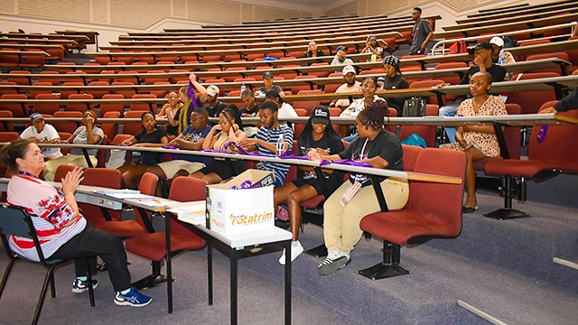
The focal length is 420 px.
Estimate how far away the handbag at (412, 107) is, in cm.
375.6
